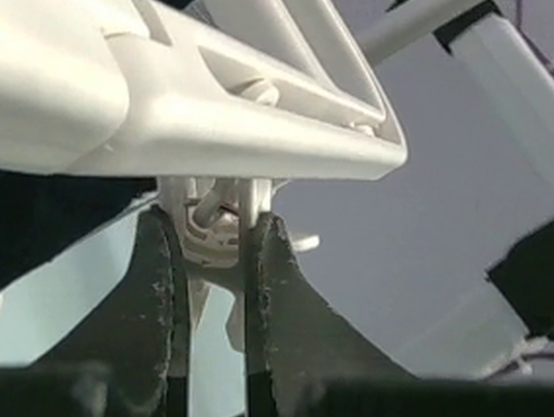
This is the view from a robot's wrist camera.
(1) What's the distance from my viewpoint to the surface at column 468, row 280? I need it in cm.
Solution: It's 92.0 centimeters away.
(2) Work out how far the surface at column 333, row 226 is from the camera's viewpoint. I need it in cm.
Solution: Estimated at 98.8 centimeters.
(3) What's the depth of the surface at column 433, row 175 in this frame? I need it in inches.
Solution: Somewhere near 36.8 inches.
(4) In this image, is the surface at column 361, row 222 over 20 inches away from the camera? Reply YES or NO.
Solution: YES
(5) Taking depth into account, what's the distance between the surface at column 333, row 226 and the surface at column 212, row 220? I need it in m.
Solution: Just about 0.860 meters.
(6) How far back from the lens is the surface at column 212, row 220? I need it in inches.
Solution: It's roughly 5.2 inches from the lens.
